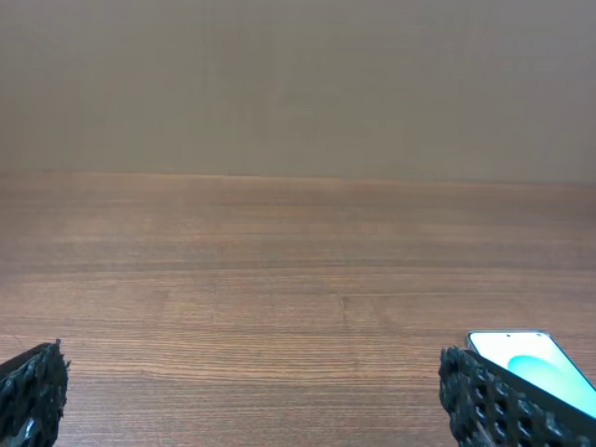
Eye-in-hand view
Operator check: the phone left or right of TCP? Right
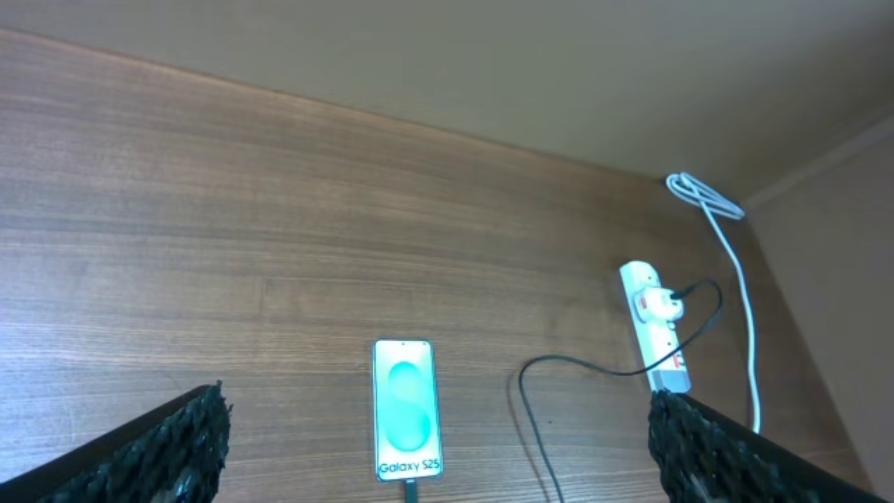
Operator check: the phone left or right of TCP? Left
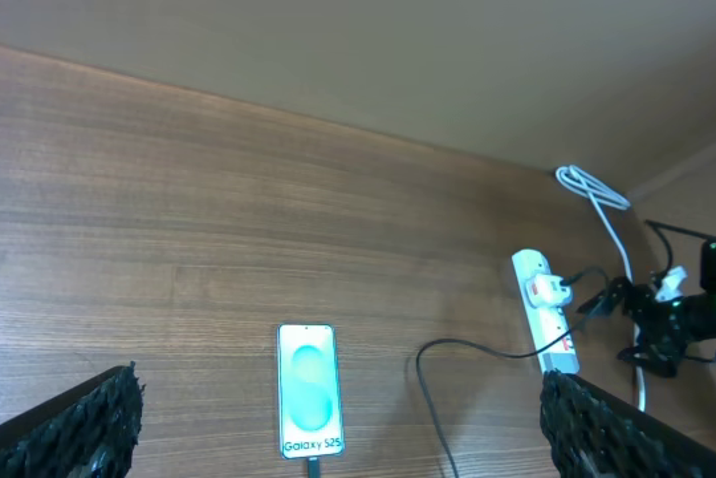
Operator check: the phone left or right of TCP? Left
